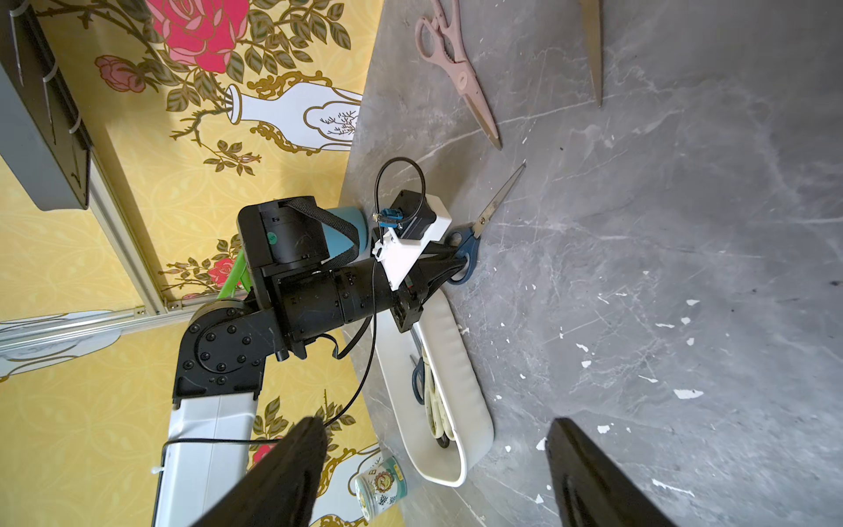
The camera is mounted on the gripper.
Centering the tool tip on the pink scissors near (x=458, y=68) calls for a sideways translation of 2.8 cm right.
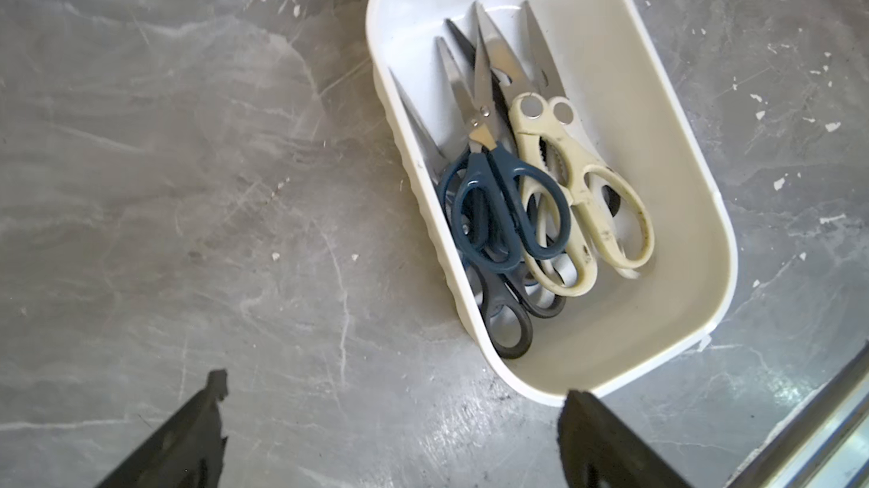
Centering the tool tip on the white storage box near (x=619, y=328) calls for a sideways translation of 13.8 cm right.
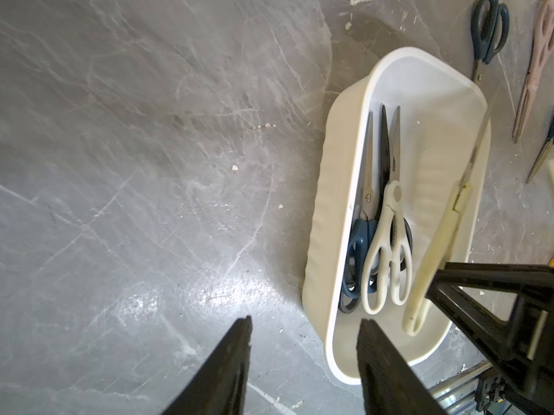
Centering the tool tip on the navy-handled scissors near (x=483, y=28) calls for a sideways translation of 23.3 cm right.
